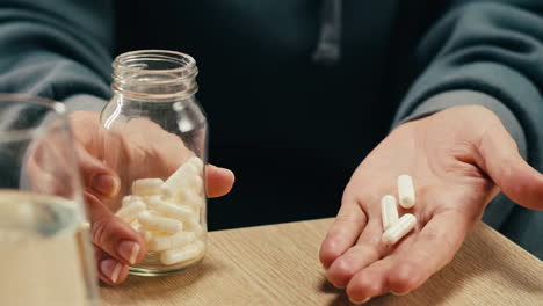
The length of the glass jar at column 158, row 157 is about 10.0 centimeters.
The true width of the glass jar at column 158, row 157 is 4.5 centimeters.
In the real world, the longest dimension of the jar mouth opening at column 154, row 74 is about 3.7 centimeters.
The camera sees the jar mouth opening at column 154, row 74 at a depth of 43.5 centimeters.
